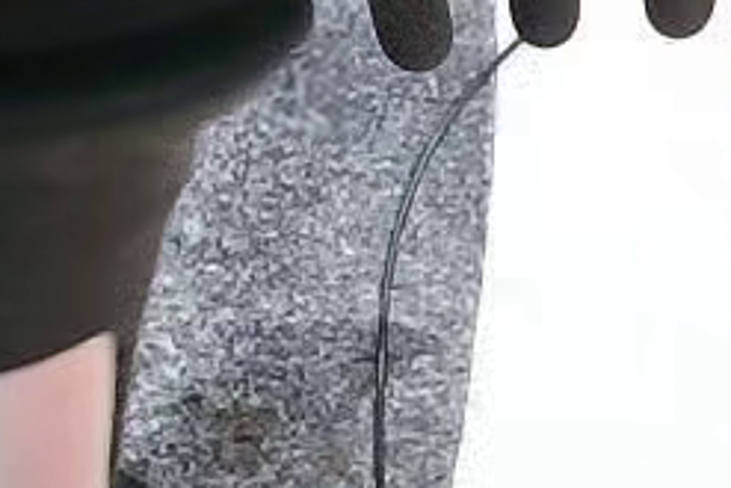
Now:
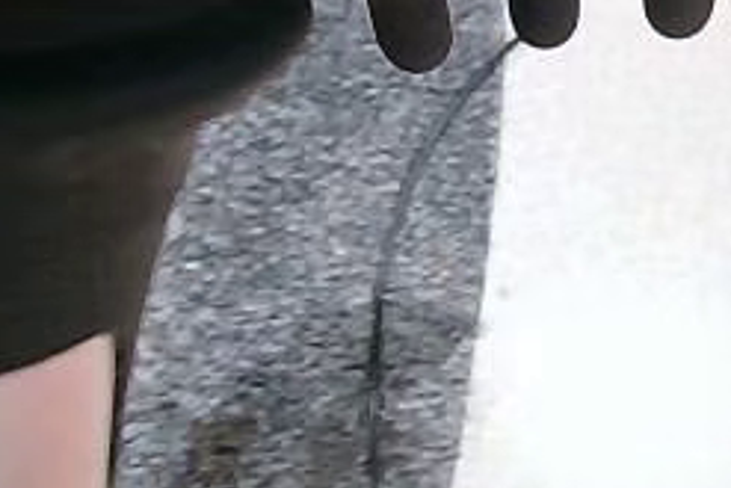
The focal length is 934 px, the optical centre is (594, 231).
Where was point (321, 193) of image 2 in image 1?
[330, 198]
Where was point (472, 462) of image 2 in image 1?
[473, 445]
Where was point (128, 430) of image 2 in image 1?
[154, 423]
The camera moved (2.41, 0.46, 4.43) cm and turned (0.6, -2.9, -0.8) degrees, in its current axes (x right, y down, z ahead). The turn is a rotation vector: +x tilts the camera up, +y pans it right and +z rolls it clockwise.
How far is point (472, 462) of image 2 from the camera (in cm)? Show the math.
Match in image 1: (473, 445)
Lens distortion: small
With the camera's turn undone = (473, 445) rotated by (-0.6, 2.9, 0.8) degrees = (518, 453)
Parallax in x = 518 - 472 = 46 px
Pixels from centre = 518 - 594 = -76 px
Depth = (focal length * move right - pixels from centre * move ahead) / parallax = (934 * 2.41 - (-76) * 4.43) / 46 = (2250.94 - (-336.68)) / 46 = 2587.62 / 46 = 56.3 cm
